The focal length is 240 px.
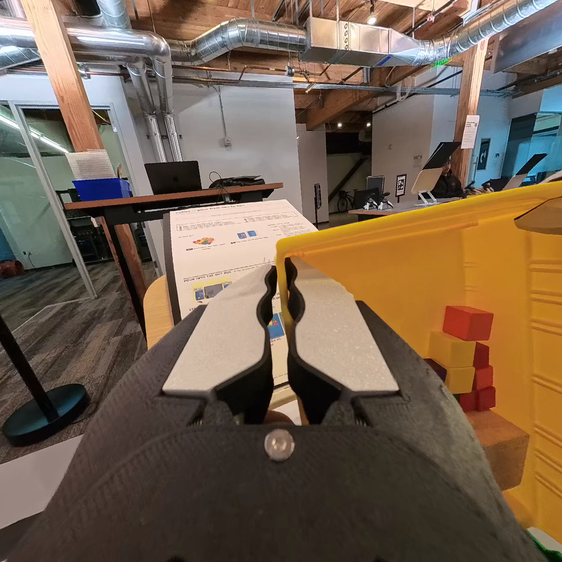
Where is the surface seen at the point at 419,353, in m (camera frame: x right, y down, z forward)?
(0.126, 0.066, 0.216)

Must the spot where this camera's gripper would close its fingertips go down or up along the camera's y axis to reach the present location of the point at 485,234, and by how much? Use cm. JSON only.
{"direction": "up", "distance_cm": 2.8}

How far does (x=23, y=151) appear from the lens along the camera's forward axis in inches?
111.78

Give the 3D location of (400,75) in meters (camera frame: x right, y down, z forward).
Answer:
(2.161, -3.696, 4.250)

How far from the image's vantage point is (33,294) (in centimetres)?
400.8

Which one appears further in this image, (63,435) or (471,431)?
(63,435)

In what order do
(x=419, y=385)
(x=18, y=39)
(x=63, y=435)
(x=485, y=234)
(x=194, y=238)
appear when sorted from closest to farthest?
1. (x=419, y=385)
2. (x=485, y=234)
3. (x=194, y=238)
4. (x=63, y=435)
5. (x=18, y=39)

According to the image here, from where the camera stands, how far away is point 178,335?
79mm

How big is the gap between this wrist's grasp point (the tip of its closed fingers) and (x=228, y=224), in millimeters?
376

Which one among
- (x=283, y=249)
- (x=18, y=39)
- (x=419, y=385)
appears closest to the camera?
(x=419, y=385)

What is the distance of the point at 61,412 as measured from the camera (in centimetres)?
137.5

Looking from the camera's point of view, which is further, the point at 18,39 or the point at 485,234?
the point at 18,39

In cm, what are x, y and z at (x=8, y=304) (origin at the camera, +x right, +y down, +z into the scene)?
(-411.7, 35.2, 356.8)

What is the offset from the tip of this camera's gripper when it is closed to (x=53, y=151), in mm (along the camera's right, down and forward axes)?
(-2936, -1662, 2895)

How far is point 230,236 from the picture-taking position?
1.485ft

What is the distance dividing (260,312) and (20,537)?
572 millimetres

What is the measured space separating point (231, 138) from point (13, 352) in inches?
160.95

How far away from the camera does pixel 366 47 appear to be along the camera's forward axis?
2892mm

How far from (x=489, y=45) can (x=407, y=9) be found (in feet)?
4.359

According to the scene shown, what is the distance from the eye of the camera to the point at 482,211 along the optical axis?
0.141m

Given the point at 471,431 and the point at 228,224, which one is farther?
the point at 228,224

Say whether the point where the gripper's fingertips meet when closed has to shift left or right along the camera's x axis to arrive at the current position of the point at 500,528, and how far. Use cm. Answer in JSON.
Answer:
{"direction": "right", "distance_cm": 3.8}

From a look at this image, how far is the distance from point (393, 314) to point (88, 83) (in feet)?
14.027

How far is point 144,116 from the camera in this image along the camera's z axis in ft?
11.688

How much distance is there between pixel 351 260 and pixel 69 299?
4.684 meters

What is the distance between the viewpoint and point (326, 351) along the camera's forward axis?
7.4 centimetres

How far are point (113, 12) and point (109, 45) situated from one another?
0.225 meters
